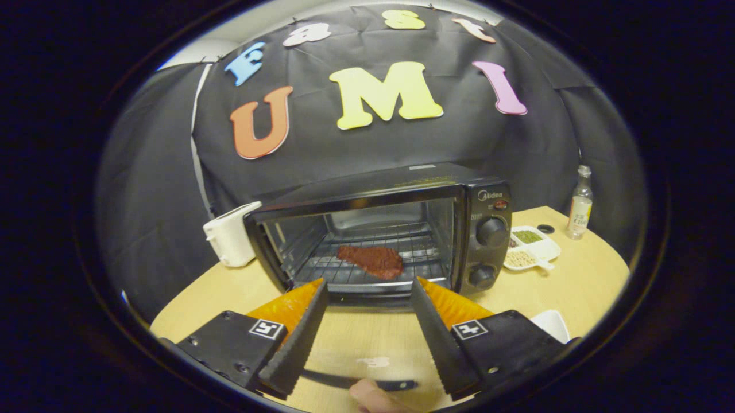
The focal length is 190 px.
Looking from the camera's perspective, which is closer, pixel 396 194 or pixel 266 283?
pixel 396 194

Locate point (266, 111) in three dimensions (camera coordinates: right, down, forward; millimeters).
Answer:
(-415, -462, 544)

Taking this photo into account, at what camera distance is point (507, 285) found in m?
0.232

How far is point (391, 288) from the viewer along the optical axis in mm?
250

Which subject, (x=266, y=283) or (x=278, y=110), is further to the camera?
(x=278, y=110)

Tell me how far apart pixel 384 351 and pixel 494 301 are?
0.182m

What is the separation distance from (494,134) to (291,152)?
0.700m

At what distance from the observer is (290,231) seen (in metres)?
0.292

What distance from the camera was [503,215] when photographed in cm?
16.5

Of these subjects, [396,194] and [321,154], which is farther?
[321,154]

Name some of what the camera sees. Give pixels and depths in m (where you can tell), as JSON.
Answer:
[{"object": "black toaster oven", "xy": [396, 230], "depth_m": 0.426}, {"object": "reddish-brown food", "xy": [370, 260]}, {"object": "pale wooden table", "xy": [585, 280]}]

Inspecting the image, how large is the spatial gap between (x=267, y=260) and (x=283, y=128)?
22.29 inches

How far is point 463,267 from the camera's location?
0.202 meters

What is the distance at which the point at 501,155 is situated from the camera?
50.3 cm

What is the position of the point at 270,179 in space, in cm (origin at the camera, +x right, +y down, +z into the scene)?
(-38.0, -14.9, 61.8)

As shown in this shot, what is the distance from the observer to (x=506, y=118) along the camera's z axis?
0.448m

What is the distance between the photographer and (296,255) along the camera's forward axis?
0.294 meters

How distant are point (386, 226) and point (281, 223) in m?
0.249
